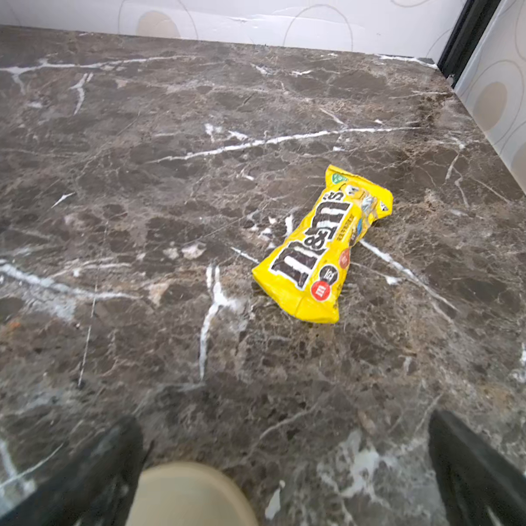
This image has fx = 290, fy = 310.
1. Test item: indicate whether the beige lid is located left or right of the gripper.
left
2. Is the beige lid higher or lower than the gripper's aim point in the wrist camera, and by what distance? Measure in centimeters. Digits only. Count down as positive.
4.9
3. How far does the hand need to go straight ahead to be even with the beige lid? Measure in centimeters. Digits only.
0.7
